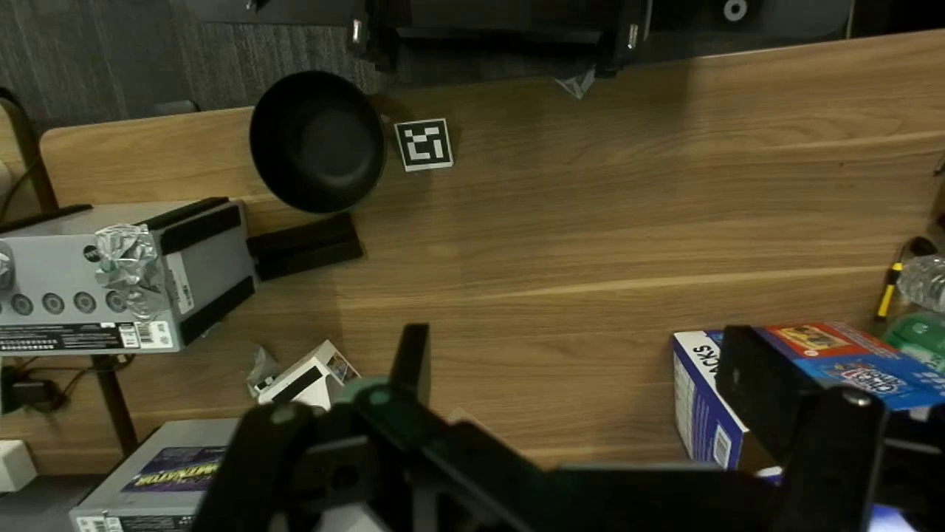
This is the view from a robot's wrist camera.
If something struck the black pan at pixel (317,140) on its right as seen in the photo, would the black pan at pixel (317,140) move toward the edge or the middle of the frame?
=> the edge
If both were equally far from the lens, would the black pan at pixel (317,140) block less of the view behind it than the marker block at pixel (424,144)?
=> no
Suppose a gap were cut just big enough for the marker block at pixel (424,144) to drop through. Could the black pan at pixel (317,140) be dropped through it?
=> no
